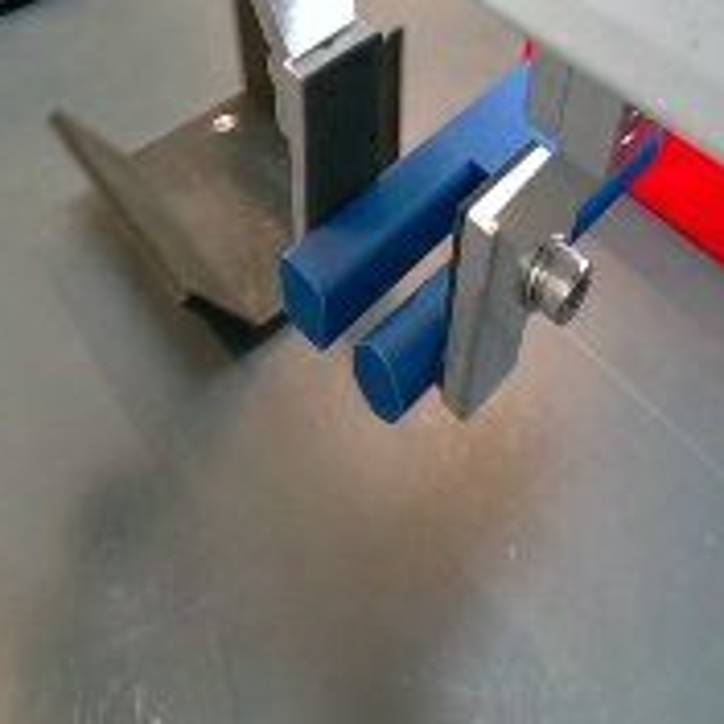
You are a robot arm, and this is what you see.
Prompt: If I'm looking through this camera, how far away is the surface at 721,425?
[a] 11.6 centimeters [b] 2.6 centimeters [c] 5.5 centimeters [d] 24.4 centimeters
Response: [d] 24.4 centimeters

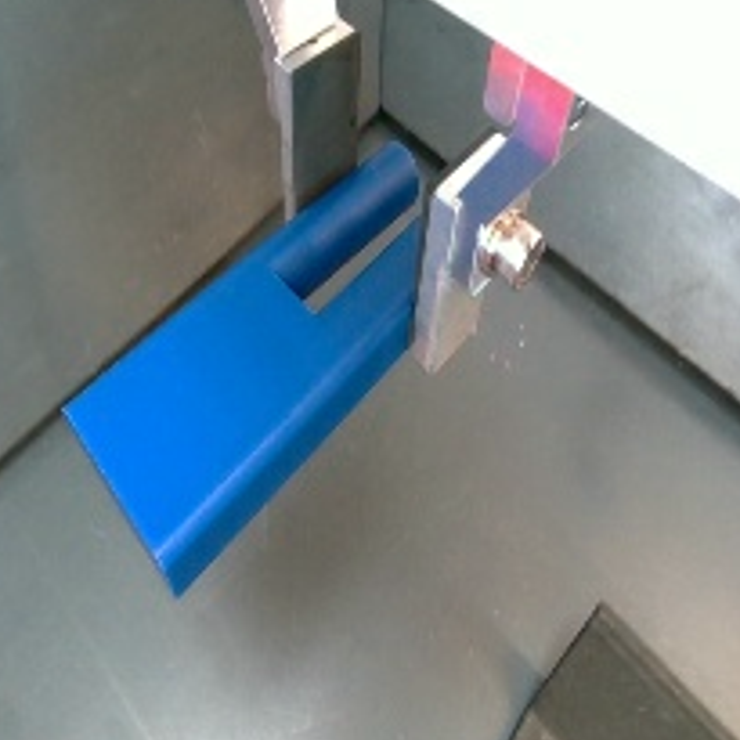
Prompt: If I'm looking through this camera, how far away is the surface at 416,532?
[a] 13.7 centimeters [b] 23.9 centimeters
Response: [b] 23.9 centimeters

